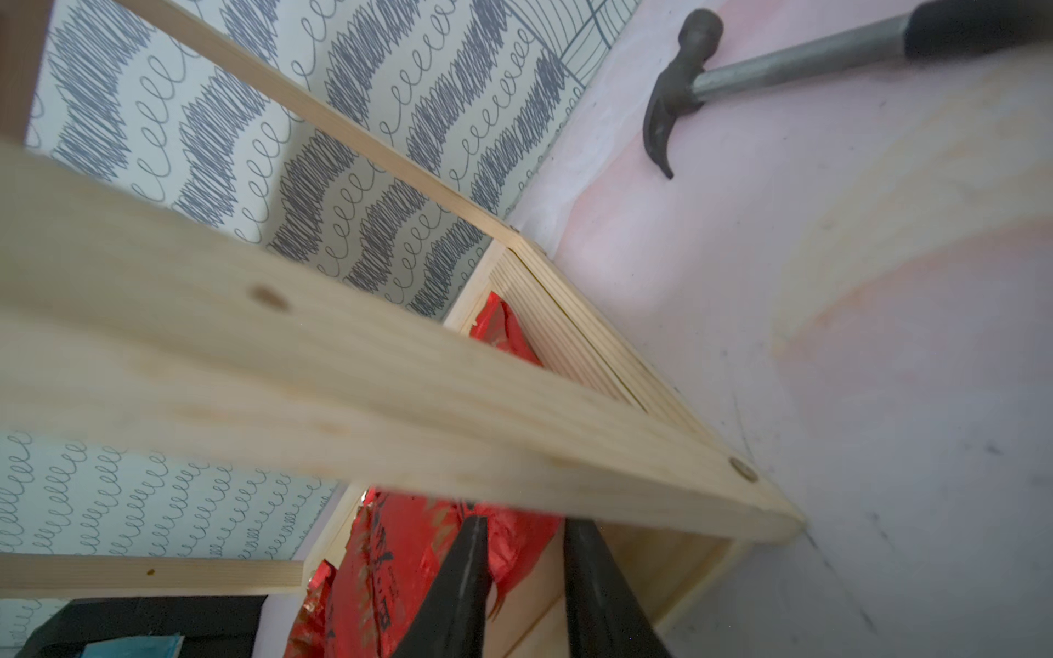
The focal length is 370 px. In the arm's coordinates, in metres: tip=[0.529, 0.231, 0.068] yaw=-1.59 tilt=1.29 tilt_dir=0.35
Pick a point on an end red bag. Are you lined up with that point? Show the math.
End red bag: pixel (398, 565)
Spot straight below the gripper: (634, 549)
Gap right in the image ≈ -0.065 m
Gap up in the image ≈ -0.003 m
Image right, in the arm's axes = (cos(yaw), sin(yaw)) = (cos(-1.59), sin(-1.59)) = (-0.019, -1.000)
Image up, in the arm's axes = (-sin(yaw), cos(yaw)) = (1.000, -0.019)
Move = gap right · image right + gap up · image up = -0.065 · (-0.019, -1.000) + (-0.003) · (1.000, -0.019) = (-0.002, 0.065) m
Goal = tip + move = (0.529, 0.231) + (-0.002, 0.065) = (0.527, 0.296) m
Distance to move = √((-0.002)² + 0.065²) = 0.065 m
Lined up (within 0.02 m)? 0.065 ≥ 0.02, so no
